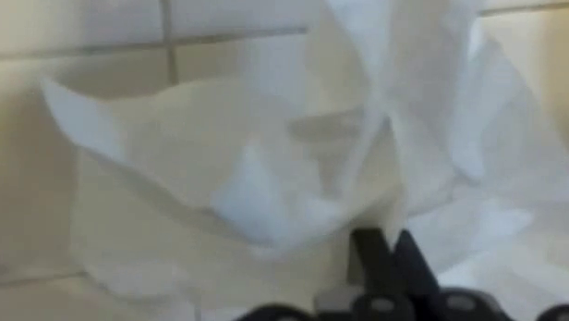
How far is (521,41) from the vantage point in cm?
27.5

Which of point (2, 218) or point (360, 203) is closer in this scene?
point (360, 203)

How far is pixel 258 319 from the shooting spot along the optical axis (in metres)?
0.119

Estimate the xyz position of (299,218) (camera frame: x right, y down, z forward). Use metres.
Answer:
(0.004, 0.014, 0.164)

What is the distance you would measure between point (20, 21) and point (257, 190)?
122 millimetres

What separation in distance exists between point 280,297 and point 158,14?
4.64 inches

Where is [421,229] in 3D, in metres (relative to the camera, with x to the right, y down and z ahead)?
(0.033, 0.017, 0.166)

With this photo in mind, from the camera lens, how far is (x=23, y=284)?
0.306 metres

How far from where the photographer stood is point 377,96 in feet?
0.516

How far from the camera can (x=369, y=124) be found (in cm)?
15.8

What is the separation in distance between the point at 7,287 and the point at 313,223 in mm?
200

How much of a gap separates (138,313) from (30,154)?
0.349 ft

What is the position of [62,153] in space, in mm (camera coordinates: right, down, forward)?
(-88, -3, 267)

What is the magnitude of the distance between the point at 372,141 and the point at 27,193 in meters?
0.173

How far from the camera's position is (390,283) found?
0.137 metres

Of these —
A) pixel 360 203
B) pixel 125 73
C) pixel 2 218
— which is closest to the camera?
pixel 360 203

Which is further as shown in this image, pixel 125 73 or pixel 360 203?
pixel 125 73

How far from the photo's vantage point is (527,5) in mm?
266

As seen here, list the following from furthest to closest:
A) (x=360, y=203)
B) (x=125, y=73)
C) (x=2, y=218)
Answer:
(x=2, y=218) > (x=125, y=73) > (x=360, y=203)

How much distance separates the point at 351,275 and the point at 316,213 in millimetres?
17

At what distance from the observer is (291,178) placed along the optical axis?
164 millimetres

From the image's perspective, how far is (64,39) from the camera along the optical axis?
23.9 centimetres
